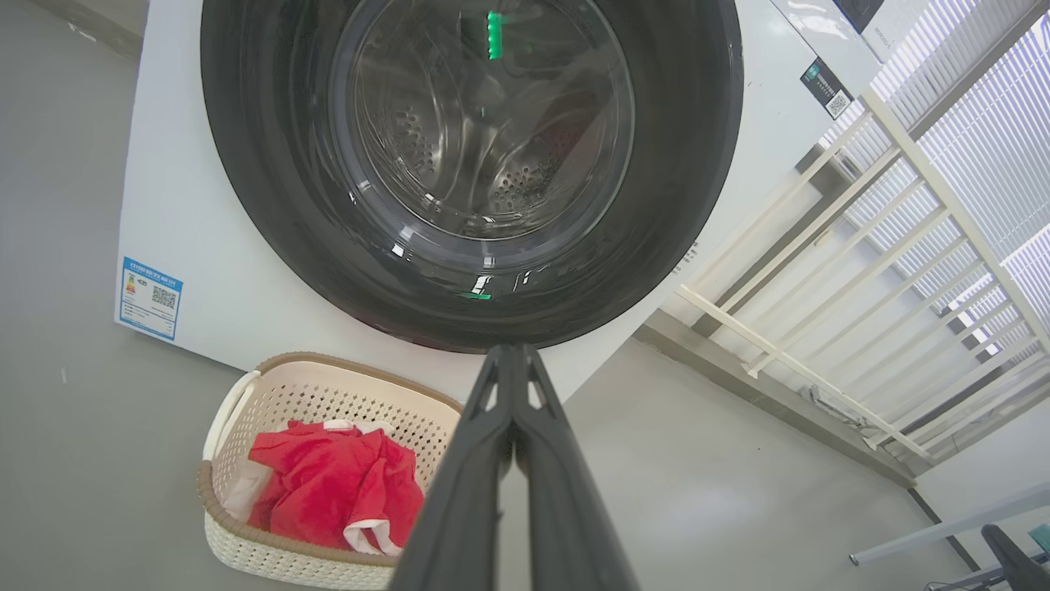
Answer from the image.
[request] Could you tell me the width of the small blue label located at x=151, y=290?
[reply] That'd be about 7.4 cm.
[request] The basket located at x=308, y=387 from the small blue label located at x=151, y=290, distance?
[reply] 22.0 cm
[request] Please report the distance between the lens and the white railing.
[reply] Roughly 202.9 cm from the viewpoint.
